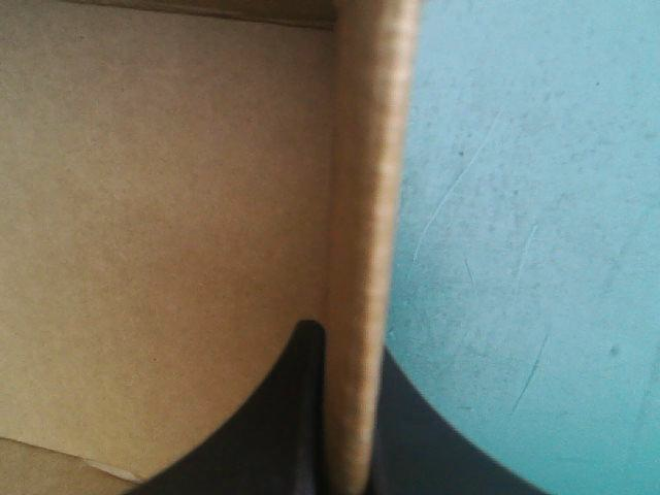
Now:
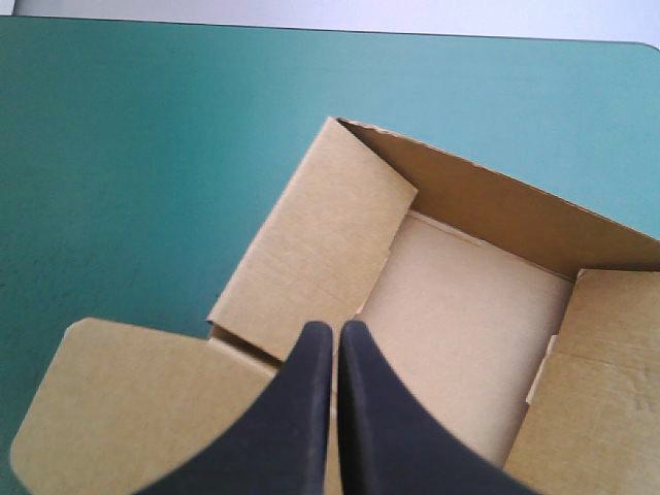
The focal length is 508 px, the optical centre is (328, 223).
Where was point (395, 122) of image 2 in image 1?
out of view
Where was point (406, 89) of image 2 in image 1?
out of view
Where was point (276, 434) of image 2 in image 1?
on the gripper
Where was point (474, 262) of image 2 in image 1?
out of view
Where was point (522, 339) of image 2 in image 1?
out of view
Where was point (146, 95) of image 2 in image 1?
out of view
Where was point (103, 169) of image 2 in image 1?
out of view
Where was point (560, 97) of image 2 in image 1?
out of view
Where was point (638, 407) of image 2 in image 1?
out of view
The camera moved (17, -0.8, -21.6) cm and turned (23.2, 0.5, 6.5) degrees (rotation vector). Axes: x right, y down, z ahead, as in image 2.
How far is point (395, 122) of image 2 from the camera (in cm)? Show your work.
Same point in image 1: out of view, so can't triangulate
Depth by eye ≈ 52.0 cm
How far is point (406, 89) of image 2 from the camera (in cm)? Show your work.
Same point in image 1: out of view, so can't triangulate
Depth by eye ≈ 53.5 cm
